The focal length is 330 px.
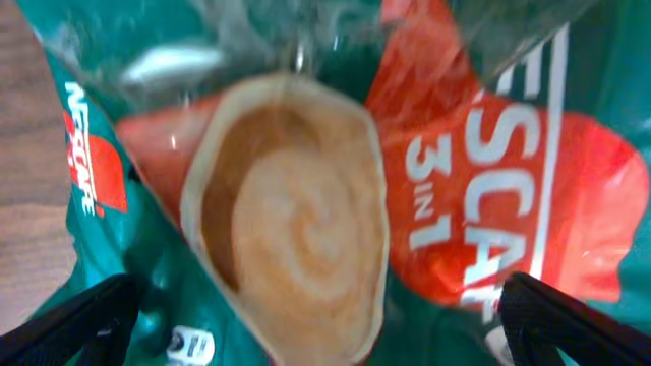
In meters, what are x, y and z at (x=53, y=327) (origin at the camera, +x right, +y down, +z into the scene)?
(-0.053, 0.029, 0.065)

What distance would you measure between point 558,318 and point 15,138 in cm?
20.6

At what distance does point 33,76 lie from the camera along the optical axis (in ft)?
0.452

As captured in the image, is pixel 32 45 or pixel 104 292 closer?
pixel 104 292

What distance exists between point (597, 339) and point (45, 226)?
0.666 ft

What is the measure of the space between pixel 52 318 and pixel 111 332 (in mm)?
20

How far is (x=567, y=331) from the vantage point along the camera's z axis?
0.227 ft

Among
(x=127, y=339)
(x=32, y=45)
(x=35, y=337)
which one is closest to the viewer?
(x=35, y=337)

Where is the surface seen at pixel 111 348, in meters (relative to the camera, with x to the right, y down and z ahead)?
(-0.055, 0.043, 0.084)

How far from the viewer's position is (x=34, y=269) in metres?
0.157

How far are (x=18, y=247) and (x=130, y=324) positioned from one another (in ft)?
0.361

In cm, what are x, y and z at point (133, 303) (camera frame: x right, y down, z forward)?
(-5.3, 3.4, 9.2)

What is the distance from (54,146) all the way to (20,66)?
1.36 inches

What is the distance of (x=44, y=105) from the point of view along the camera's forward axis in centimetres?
14.0

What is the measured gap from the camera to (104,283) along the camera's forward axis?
0.083 meters

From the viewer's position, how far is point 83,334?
73mm

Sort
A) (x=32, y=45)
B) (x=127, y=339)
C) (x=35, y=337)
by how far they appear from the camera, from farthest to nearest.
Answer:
(x=32, y=45), (x=127, y=339), (x=35, y=337)

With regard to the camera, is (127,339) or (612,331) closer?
(612,331)

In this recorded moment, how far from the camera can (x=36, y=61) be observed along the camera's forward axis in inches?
5.37

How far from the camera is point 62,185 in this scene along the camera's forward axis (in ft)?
0.486

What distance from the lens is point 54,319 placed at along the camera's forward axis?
67 millimetres

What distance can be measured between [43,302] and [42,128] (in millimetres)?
86
